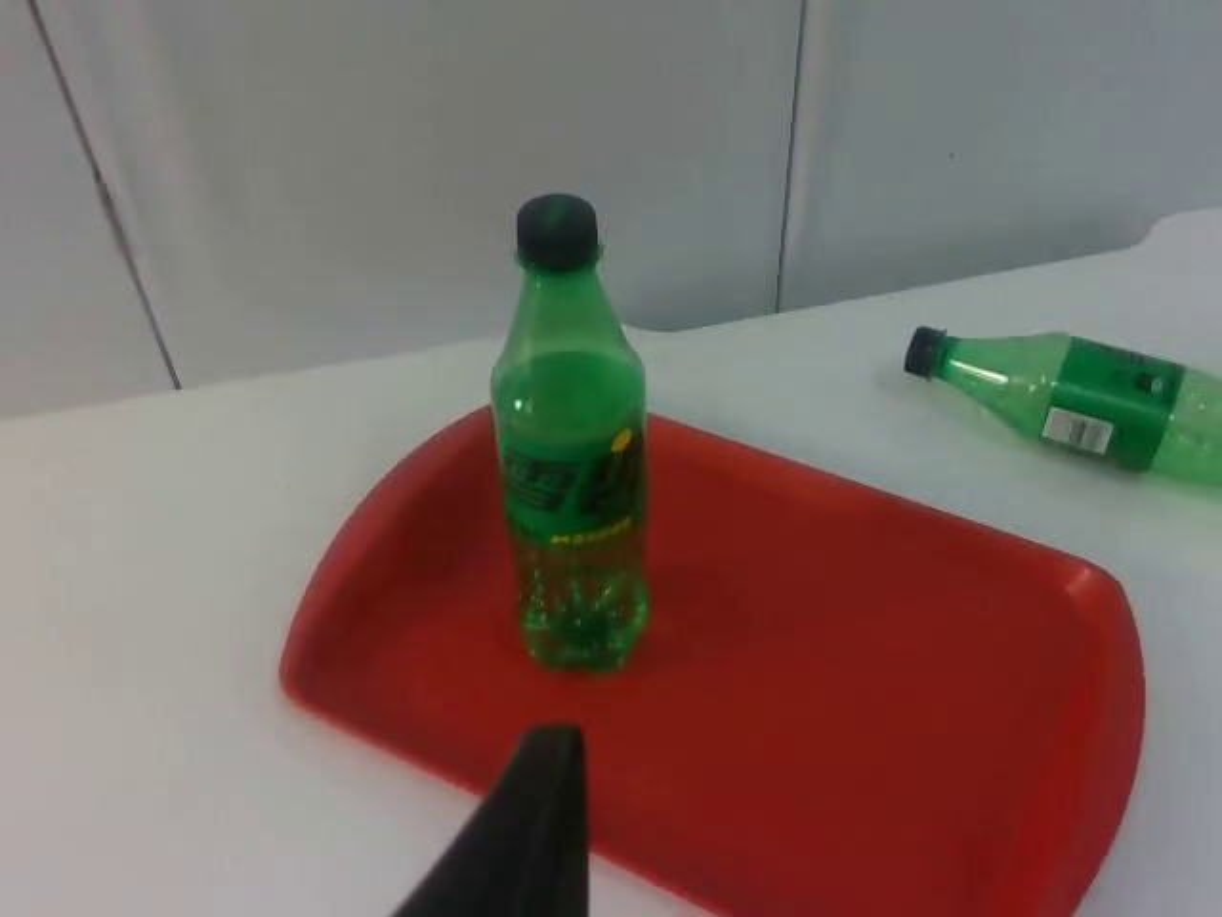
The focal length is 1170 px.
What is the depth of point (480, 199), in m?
0.686
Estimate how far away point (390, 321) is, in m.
0.726
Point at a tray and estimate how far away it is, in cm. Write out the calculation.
Pixel: (862, 652)
Endpoints: (331, 546), (1124, 812)
Apparent size = sqrt((1124 - 331)^2 + (812 - 546)^2) = 836 px
Real size: about 38.0 cm
Distance = focal length * real size / apparent size = 1170 * 38.0 / 836 = 53.2 cm
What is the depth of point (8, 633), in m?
0.587
